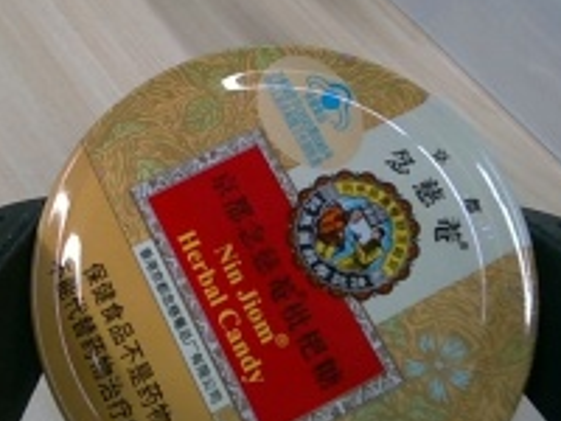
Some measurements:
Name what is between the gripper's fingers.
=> a round tin of herbal candy
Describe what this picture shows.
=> A round, gold-patterned tin of Nin Jiom Herbal Candy with a red label sits between two dark gripper fingers, over a light wood-look surface.
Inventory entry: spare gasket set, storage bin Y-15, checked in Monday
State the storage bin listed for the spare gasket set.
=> Y-15
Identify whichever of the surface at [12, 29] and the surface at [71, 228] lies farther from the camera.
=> The surface at [12, 29]
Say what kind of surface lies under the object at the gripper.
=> a light wood-look surface
